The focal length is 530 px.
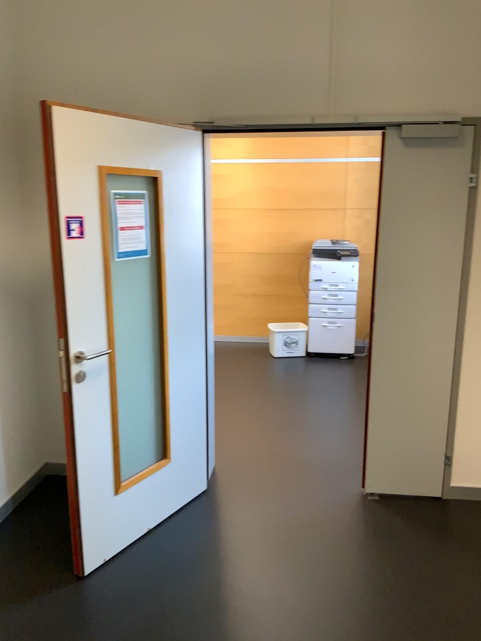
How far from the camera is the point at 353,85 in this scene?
2.66 meters

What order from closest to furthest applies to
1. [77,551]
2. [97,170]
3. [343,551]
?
[97,170] < [77,551] < [343,551]

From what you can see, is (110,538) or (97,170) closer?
(97,170)

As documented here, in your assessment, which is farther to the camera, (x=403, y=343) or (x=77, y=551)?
(x=403, y=343)

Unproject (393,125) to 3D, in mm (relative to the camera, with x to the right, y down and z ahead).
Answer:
(764, -935, 2656)

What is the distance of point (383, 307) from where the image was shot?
2857mm

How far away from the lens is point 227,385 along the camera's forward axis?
16.0 feet

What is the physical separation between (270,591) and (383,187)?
78.1 inches

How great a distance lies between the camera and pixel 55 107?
202 centimetres

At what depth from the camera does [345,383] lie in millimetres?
4949

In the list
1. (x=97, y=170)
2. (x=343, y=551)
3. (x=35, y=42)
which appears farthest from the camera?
(x=35, y=42)

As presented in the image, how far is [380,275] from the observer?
111 inches

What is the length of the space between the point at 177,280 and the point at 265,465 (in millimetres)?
1403

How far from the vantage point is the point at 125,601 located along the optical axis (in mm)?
2232

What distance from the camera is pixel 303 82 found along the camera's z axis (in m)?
2.68

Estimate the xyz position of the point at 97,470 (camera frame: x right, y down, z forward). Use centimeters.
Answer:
(-63, 70, 238)

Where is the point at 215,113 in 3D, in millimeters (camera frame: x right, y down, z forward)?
(-123, -1031, 2744)

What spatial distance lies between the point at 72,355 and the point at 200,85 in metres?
1.53

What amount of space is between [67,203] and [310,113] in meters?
1.33

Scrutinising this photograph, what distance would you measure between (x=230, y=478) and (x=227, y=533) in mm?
554

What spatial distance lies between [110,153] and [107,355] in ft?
2.82

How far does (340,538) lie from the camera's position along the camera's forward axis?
265 cm

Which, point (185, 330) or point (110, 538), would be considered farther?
point (185, 330)
